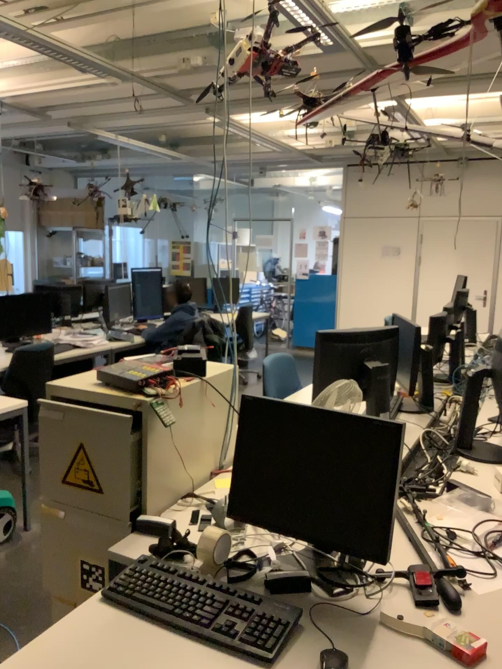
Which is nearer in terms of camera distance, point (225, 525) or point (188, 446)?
point (225, 525)

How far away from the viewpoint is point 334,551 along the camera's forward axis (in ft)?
4.81

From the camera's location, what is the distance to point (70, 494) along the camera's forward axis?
70.4 inches

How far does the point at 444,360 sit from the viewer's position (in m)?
3.86

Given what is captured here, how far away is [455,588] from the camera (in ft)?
4.57

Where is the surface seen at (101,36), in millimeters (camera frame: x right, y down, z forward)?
(-1083, -2127, 4102)

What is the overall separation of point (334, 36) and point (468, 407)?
5.64ft

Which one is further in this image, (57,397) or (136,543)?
(57,397)

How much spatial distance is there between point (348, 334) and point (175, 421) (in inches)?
41.0

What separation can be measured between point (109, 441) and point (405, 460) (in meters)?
1.30

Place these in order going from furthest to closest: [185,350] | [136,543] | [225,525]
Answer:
[185,350] > [225,525] > [136,543]

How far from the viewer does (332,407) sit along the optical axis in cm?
186

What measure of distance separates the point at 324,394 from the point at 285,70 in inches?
55.2

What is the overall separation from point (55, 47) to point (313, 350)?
8.51 feet

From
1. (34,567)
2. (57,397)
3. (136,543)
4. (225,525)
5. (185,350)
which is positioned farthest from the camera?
(34,567)

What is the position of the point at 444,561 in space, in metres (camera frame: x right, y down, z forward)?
(0.53, 0.64, 1.53)

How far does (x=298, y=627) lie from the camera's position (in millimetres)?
1244

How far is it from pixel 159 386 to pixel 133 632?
77 cm

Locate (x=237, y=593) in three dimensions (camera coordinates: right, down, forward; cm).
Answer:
(-3, 62, 130)

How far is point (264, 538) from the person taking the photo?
1.60 m

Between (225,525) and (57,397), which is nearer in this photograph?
(225,525)

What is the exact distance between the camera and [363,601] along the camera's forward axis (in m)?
1.33

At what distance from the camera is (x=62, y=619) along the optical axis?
1.25m
